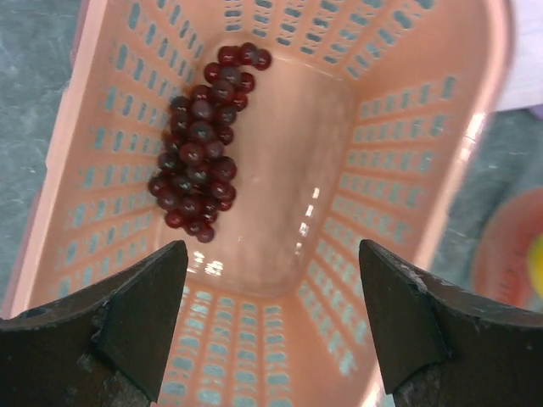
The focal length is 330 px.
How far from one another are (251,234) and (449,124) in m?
0.210

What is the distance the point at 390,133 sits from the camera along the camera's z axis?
0.240 meters

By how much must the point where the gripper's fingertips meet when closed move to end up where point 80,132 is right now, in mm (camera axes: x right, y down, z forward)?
(-92, -53, 8)

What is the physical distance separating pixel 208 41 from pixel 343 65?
119 mm

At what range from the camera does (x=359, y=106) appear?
0.309 meters

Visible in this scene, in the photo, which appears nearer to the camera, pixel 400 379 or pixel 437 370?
pixel 437 370

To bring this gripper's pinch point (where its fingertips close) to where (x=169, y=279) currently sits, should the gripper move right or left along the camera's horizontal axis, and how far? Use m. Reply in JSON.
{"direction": "left", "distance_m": 0.037}

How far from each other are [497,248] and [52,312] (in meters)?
0.367

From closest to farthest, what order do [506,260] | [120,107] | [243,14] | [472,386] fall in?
[472,386] → [120,107] → [243,14] → [506,260]

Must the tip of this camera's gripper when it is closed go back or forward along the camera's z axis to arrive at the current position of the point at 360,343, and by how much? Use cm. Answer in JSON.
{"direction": "forward", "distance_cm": 4.9}

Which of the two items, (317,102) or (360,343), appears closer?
(360,343)

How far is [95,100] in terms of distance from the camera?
0.523 ft

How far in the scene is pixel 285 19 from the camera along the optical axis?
0.251 metres

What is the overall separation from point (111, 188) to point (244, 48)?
161 mm

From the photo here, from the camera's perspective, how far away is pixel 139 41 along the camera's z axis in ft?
0.599

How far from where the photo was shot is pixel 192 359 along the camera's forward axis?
10.29 inches

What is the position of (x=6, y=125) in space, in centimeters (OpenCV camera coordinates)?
(-25.1, -7.1, 30.4)

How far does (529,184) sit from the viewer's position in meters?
0.356

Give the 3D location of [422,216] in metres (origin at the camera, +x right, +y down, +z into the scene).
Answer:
(0.079, 0.007, 0.179)

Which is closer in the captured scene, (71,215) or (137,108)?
(71,215)

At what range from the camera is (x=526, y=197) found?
31.4 cm

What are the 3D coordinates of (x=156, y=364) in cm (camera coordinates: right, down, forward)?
(-4.0, 5.3, 10.9)

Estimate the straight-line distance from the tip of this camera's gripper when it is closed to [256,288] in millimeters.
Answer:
208

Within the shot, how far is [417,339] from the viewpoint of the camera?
87 millimetres

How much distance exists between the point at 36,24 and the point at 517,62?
1.505 ft

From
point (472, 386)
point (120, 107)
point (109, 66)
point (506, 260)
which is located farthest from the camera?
point (506, 260)
